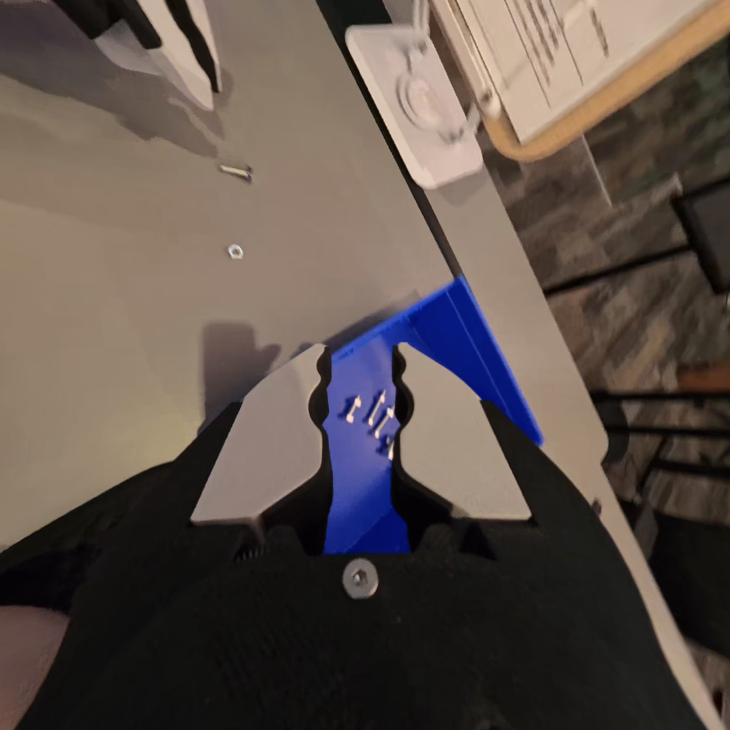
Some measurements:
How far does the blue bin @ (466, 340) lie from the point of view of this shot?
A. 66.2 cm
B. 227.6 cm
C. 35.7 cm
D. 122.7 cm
C
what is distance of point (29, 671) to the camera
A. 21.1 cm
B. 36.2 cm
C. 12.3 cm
A
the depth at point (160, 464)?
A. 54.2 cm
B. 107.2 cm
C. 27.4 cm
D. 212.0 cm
C
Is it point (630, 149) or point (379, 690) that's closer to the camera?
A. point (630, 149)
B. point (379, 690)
B
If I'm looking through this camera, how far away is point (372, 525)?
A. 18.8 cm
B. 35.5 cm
B
